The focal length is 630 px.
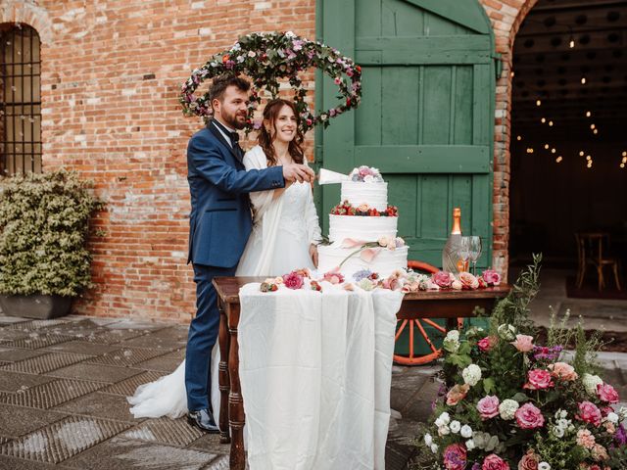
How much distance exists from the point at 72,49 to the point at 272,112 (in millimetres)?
4179

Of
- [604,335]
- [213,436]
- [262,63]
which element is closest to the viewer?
[213,436]

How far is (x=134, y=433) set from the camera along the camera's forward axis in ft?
11.3

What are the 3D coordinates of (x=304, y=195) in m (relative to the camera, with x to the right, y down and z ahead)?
(-0.05, -0.23, 3.65)

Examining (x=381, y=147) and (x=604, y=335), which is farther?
(x=604, y=335)

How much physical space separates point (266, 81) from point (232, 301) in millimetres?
2039

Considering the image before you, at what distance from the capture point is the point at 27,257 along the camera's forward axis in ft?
20.9

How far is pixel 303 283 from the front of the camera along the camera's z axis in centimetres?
283

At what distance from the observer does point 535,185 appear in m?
19.5

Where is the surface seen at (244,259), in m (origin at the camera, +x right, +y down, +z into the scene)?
(-0.40, 0.15, 3.63)

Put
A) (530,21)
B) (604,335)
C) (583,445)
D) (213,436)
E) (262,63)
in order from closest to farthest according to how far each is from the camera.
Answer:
(583,445), (213,436), (262,63), (604,335), (530,21)

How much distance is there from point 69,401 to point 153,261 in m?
2.63

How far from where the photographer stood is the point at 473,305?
3.00 m

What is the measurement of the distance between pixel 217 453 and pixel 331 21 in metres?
3.45

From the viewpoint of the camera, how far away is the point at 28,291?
20.9ft

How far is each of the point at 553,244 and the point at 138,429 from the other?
1777 centimetres

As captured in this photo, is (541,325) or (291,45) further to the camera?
(541,325)

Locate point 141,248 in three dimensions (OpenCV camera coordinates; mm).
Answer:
(-1790, 138, 6512)

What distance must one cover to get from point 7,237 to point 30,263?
348mm

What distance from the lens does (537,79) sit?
11.5 metres

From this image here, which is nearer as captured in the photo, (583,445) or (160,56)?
(583,445)

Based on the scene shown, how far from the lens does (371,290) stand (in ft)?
9.38

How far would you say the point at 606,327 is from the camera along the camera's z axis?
666cm
